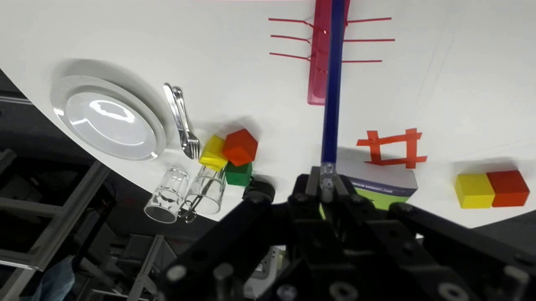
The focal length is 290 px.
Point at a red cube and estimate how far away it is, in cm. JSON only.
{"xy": [508, 184], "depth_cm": 53.6}
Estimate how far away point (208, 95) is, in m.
0.53
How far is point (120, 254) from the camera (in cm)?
295.4
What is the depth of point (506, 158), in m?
0.53
